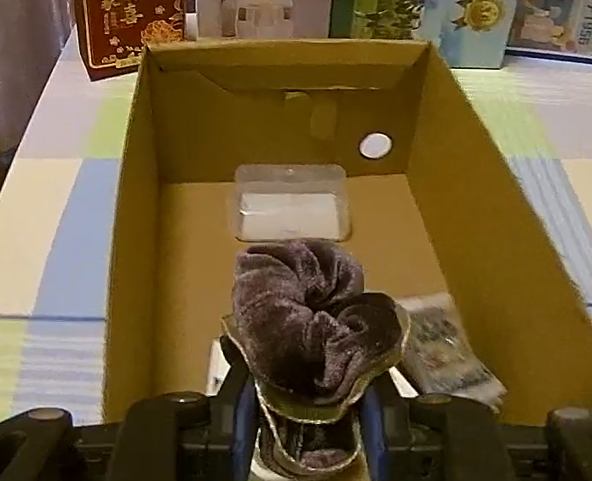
**Pick the nearer of the spot at pixel (341, 221) and the spot at pixel (295, 420).**
The nearer one is the spot at pixel (295, 420).

**need distance the spot at pixel (431, 260) to the spot at pixel (303, 324)
[centimetres]**
Around 34.7 centimeters, point to point.

**Camera distance of the spot at pixel (361, 72)? [centimetres]**
About 45.5 centimeters.

**What's the camera's distance to the spot at pixel (130, 176)? [centimetres]**
It's 35.0 centimeters away.

**Distance of the spot at pixel (431, 260) from the lens? [centimetres]**
46.9 centimeters from the camera.

**Which is further into the scene, the spot at pixel (303, 324) or the spot at pixel (297, 46)?**
The spot at pixel (297, 46) is more distant.

**How far off is the spot at pixel (341, 221) from the spot at pixel (361, 72)? [centimetres]**
I get 11.4 centimeters.

